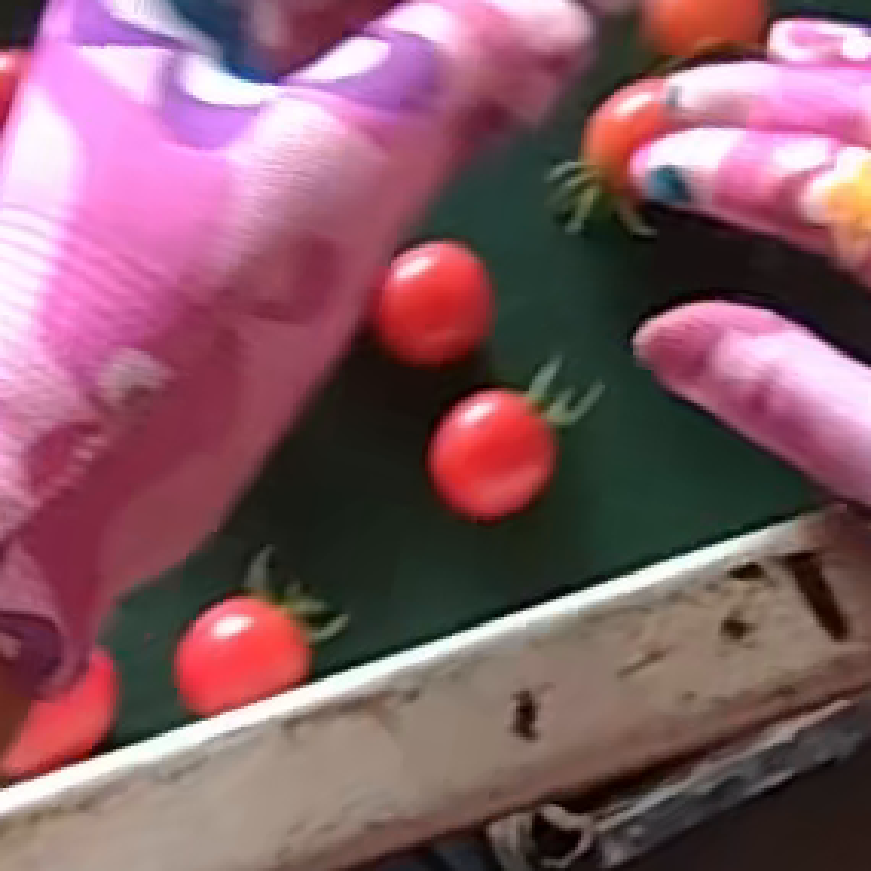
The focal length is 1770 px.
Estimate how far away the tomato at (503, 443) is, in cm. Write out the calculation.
Edges: (559, 362), (464, 520)
Real span: about 4.1 cm
Span in the image = sqrt((559 - 464)^2 + (520 - 362)^2) = 184 px
Distance = focal length * real span / span in the image = 1770 * 4.1 / 184 = 39.4 cm
